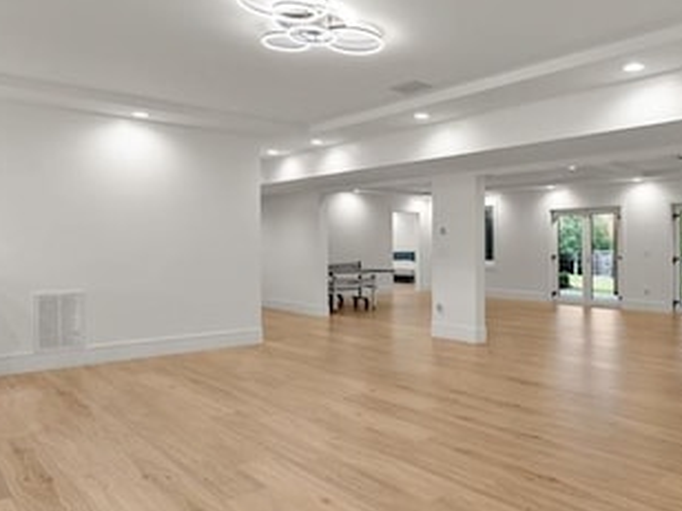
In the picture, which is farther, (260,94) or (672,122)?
(260,94)

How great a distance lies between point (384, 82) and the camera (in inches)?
212

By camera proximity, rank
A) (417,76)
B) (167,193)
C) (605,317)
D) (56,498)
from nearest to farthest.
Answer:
(56,498), (417,76), (167,193), (605,317)

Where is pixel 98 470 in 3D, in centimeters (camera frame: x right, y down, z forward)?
(-133, 123, 367)

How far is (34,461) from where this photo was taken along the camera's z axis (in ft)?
12.8

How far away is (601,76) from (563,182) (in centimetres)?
691

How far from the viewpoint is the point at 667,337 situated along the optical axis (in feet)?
24.0

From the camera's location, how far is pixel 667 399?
443cm

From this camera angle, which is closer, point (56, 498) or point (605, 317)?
point (56, 498)

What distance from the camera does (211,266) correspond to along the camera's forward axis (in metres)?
7.81

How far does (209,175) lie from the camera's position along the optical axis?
7.80m

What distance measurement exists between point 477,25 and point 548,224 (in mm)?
9037

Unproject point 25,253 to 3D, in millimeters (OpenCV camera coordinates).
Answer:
(-3115, -40, 6639)

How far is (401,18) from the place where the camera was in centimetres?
383

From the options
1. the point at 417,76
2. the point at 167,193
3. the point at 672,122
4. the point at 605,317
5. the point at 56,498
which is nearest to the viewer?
the point at 56,498

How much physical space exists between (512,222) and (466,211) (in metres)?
5.44

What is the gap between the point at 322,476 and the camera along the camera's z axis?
3.34 m

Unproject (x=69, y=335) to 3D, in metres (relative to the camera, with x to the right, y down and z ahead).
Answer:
(-2.76, 0.83, 6.80)

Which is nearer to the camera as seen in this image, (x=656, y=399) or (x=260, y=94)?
(x=656, y=399)

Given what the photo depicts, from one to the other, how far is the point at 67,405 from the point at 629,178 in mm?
9417

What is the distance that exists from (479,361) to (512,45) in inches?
139

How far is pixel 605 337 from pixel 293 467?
5655 millimetres

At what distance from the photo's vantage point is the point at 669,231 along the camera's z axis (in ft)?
32.8
